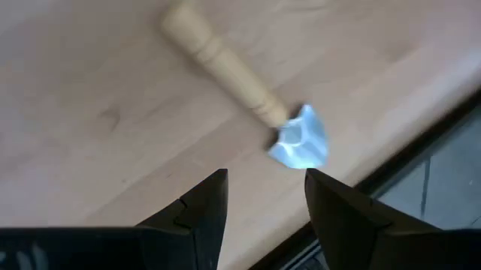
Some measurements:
<question>For the TCP to reach the wooden handle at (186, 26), what translation is needed in the TCP frame? (Unit: mm) Answer in JSON. Positive means right and up and forward.</question>
<answer>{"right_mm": -41, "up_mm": 66, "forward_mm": 46}</answer>
<question>Forward distance along the tool axis, fingertips to the wooden-handled trowel? (Unit: mm) Answer in JSON.</question>
<answer>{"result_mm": 92}</answer>
<question>Relative to my fingertips, how far to the side is the wooden-handled trowel? (Unit: mm) Answer in JSON. Positive means right.</question>
<answer>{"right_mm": 36}</answer>
